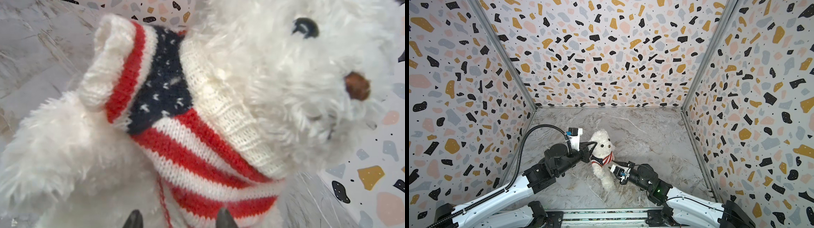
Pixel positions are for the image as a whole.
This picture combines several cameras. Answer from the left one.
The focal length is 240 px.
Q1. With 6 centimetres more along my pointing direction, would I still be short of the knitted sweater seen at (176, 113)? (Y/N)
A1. N

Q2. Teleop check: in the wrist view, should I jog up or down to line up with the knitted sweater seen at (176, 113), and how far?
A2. Up by 2.7 centimetres

